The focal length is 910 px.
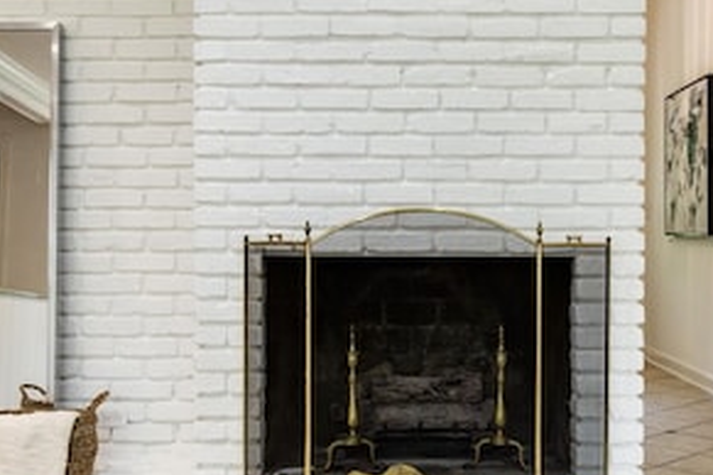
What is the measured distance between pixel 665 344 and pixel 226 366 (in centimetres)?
389

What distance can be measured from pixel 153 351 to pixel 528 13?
65.0 inches

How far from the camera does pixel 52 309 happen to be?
310 cm

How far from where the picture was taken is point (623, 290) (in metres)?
2.71

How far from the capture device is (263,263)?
273 cm

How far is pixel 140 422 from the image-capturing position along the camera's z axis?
123 inches

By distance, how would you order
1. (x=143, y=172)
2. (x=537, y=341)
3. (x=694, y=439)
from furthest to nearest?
(x=694, y=439) > (x=143, y=172) > (x=537, y=341)

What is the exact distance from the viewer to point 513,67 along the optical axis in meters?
2.74

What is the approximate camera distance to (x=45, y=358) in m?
3.09

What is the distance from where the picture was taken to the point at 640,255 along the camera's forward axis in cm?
271

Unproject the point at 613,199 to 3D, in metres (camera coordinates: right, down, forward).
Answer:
(0.78, -0.11, 2.71)

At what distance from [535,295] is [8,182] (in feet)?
5.82

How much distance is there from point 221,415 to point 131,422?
1.57 feet

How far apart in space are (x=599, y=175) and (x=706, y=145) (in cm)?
249

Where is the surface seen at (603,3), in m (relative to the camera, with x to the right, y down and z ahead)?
(0.75, -0.71, 2.71)

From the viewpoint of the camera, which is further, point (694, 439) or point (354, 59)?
point (694, 439)

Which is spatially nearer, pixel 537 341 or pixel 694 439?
pixel 537 341

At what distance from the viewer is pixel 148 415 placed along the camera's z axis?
3.12 meters

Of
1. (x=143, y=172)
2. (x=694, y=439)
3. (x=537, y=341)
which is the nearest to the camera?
(x=537, y=341)

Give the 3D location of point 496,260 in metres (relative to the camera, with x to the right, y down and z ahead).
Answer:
(0.43, 0.07, 2.73)

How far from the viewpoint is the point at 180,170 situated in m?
3.11

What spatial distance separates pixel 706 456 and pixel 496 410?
49.0 inches
